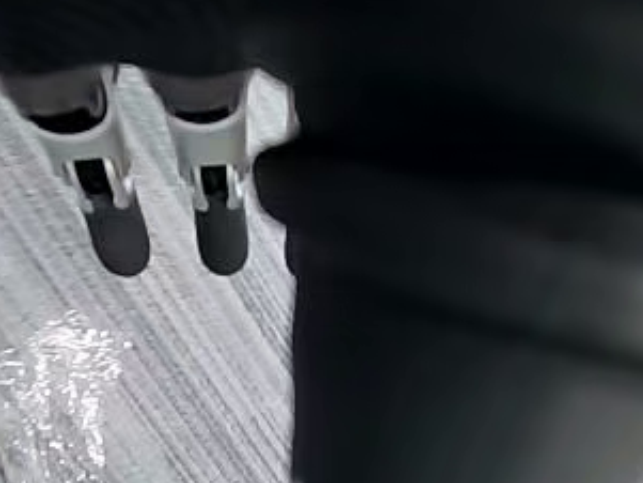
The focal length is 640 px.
Point (174, 274) closer than point (75, 58)? Format: JSON
Answer: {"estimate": false}
Which one is closer up, point (334, 432) or point (199, 285)? Format: JSON
Answer: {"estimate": "point (334, 432)"}
Any idea how far point (174, 274) is from point (105, 103)? I need it in cm. Format: JSON
Answer: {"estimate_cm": 47.3}
Which is the more faraway one, point (105, 103) or point (558, 88)? Format: JSON
Answer: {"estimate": "point (105, 103)"}
camera to point (167, 219) distance pls
I need it in cm. Format: JSON
Answer: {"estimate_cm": 58.7}
